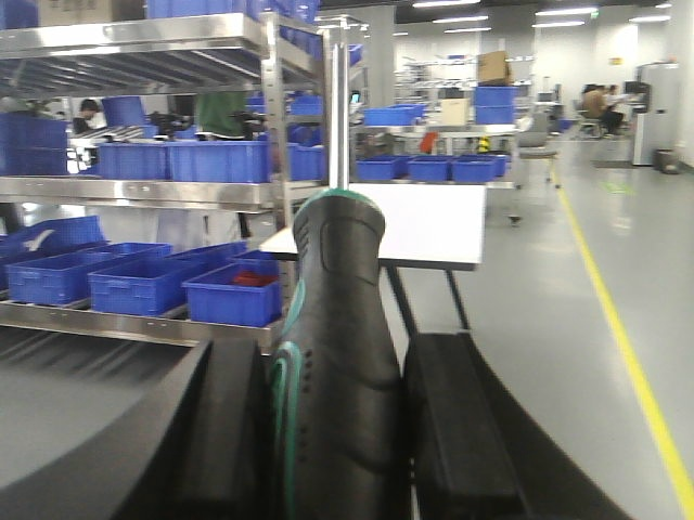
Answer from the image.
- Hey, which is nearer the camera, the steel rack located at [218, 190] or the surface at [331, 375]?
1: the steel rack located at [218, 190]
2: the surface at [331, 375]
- 2
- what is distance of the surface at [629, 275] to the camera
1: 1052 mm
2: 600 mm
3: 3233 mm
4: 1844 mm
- 3
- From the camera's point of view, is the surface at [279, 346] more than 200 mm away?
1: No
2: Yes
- 1
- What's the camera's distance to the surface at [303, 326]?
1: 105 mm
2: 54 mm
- 1
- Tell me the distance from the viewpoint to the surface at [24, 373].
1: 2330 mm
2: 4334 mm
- 1
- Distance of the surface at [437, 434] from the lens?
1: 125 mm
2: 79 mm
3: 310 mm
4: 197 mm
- 2
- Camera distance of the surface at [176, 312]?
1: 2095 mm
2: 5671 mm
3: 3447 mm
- 1
